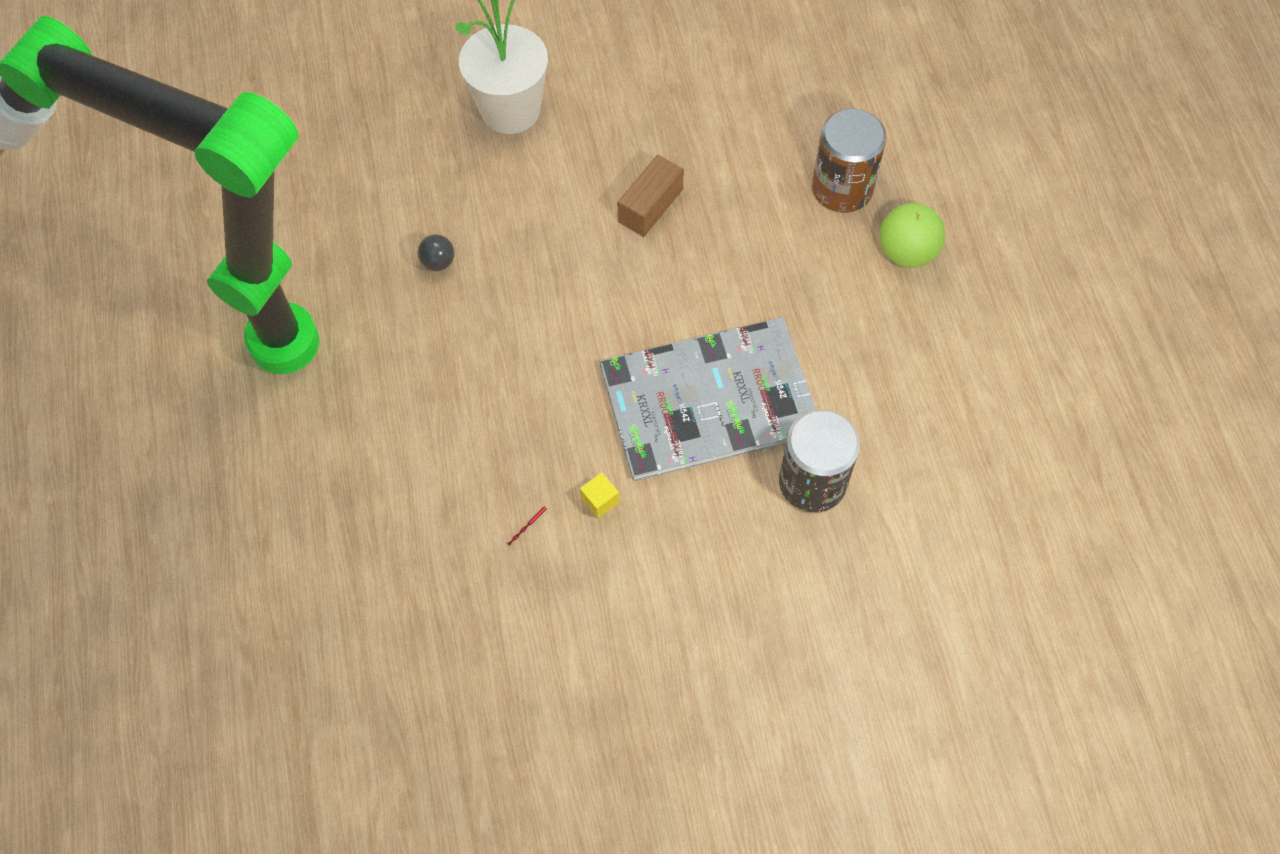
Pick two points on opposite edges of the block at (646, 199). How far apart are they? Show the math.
Real size: about 9.4 cm
Edges: (625, 226), (675, 164)
Size in pixels = sqrt((675 - 625)^2 + (226 - 164)^2) = 80 px
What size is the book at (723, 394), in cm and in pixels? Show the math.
Real size: about 21.5 cm
Edges: (616, 421), (802, 375)
Size in pixels = sqrt((802 - 616)^2 + (421 - 375)^2) = 192 px
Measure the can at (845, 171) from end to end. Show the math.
Real size: about 12.2 cm
Edges: (838, 211), (858, 109)
Size in pixels = sqrt((858 - 838)^2 + (211 - 109)^2) = 104 px
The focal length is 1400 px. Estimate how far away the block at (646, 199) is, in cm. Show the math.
Distance from the camera = focal length * real size / size in pixels = 1400 * 9.4 / 80 = 164.5 cm
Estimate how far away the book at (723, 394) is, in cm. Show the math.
Distance from the camera = focal length * real size / size in pixels = 1400 * 21.5 / 192 = 156.8 cm
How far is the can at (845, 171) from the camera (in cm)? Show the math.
Distance from the camera = focal length * real size / size in pixels = 1400 * 12.2 / 104 = 164.2 cm
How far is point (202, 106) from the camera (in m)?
1.210
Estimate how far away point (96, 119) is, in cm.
173.7
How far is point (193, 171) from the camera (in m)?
1.703
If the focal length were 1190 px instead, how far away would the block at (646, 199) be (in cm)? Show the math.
Distance from the camera = focal length * real size / size in pixels = 1190 * 9.4 / 80 = 139.8 cm
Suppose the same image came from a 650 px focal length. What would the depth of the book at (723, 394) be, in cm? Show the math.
Distance from the camera = focal length * real size / size in pixels = 650 * 21.5 / 192 = 72.8 cm
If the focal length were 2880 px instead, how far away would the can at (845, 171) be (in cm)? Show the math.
Distance from the camera = focal length * real size / size in pixels = 2880 * 12.2 / 104 = 337.8 cm
